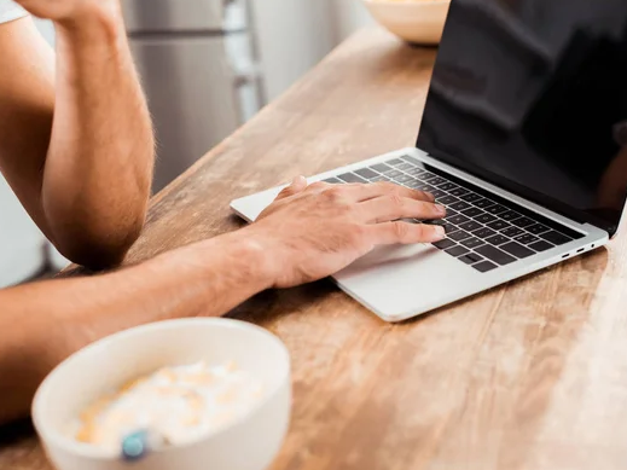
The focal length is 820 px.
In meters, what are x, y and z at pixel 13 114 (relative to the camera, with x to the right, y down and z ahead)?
(-0.37, -0.15, 1.01)

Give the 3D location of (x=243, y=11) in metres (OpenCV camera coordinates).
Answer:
(-0.21, -0.66, 2.43)

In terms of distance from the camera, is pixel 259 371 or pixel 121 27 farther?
pixel 121 27

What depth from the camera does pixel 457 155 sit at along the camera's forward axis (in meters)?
1.00

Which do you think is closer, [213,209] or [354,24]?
[213,209]

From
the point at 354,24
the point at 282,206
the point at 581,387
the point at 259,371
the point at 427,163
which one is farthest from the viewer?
the point at 354,24

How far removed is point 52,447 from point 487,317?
394mm

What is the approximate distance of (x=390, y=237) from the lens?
0.79 m

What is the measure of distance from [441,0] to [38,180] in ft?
2.74

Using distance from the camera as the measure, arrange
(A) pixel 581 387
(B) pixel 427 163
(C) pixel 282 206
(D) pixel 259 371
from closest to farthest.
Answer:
(D) pixel 259 371
(A) pixel 581 387
(C) pixel 282 206
(B) pixel 427 163

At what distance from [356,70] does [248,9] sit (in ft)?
3.29

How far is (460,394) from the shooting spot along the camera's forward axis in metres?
0.60

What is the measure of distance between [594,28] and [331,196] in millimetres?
315

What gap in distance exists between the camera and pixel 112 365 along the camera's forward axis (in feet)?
1.70

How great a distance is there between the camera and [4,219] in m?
2.53

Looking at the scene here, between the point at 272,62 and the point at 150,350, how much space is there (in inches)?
82.2

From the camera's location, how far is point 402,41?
170 cm

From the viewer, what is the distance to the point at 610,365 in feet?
2.05

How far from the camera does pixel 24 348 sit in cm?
61

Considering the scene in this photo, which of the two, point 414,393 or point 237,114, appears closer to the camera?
point 414,393

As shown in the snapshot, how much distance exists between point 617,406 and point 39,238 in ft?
7.68

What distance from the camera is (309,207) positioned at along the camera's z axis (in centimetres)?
82

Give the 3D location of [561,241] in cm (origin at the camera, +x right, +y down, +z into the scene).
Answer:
(24, 1, 79)
